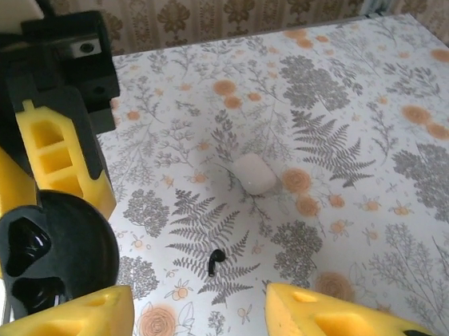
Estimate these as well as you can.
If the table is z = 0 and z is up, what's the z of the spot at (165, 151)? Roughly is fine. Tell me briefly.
It's 0 mm up.

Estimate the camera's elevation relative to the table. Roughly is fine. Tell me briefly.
It's 355 mm up.

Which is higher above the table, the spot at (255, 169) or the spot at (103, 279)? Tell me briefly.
The spot at (103, 279) is higher.

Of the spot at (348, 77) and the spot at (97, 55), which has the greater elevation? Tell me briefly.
It's the spot at (97, 55).

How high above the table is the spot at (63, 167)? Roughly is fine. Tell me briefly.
Its height is 256 mm.

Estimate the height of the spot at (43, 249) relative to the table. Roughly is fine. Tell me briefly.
It's 256 mm up.

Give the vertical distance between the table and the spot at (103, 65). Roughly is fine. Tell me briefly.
Its height is 266 mm.

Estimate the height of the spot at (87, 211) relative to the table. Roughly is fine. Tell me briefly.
It's 268 mm up.

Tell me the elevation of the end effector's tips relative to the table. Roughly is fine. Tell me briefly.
I'd estimate 258 mm.

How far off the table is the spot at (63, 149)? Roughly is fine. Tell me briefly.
Its height is 264 mm.

